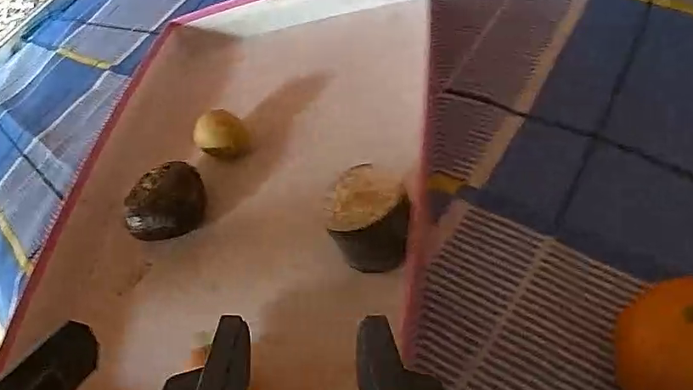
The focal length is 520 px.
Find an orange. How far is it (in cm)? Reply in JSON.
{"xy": [678, 332], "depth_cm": 11.0}
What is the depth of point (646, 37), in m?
0.210
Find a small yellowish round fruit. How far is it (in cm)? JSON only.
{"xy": [221, 132], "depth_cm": 26.1}
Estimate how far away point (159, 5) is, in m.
0.481
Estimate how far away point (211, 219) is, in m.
0.251
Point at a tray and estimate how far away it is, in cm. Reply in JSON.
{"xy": [324, 64], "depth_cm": 29.0}
